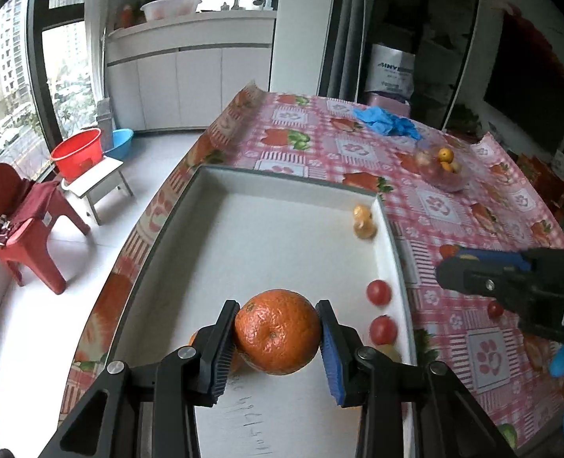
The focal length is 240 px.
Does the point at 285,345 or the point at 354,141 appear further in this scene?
the point at 354,141

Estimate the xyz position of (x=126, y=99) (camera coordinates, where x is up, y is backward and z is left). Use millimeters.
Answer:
(933, -1281, 1082)

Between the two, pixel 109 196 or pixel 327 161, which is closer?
pixel 327 161

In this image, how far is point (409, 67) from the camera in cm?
107.9

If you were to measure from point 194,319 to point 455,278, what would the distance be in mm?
187

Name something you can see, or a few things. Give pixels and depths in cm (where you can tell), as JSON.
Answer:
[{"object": "red basin", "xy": [77, 153], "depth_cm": 88.1}, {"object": "clear bowl", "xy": [443, 172]}, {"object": "red chair", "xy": [19, 227]}]

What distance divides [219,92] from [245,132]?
118.2 centimetres

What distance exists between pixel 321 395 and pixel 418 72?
6.699 feet

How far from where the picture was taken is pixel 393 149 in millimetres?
453

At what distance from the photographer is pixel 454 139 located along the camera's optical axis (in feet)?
2.05

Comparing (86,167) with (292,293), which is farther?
(86,167)

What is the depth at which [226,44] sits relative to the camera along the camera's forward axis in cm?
109.4

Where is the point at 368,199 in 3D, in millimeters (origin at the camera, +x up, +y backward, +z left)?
(36, -275, -102)

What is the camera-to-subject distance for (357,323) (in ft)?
0.63

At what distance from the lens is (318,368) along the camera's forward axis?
162mm

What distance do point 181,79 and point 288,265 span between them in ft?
5.10

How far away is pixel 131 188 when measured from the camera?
112.7 cm

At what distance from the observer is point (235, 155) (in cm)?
36.2
